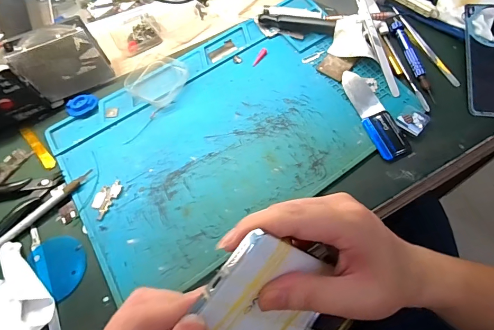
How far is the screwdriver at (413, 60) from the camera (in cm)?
43.4
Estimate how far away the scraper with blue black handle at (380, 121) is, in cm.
40.3
